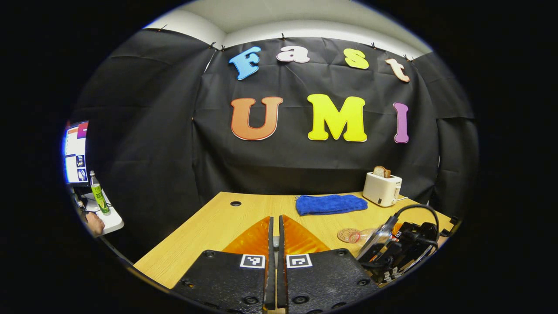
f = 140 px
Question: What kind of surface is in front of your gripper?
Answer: A light wooden tabletop

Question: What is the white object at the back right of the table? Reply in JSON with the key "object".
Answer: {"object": "toaster"}

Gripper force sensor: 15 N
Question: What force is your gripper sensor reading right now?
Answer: 15 N

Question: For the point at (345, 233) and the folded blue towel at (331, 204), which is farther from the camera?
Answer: The folded blue towel.

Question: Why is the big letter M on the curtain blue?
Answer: The big letter M is actually yellow, not blue.

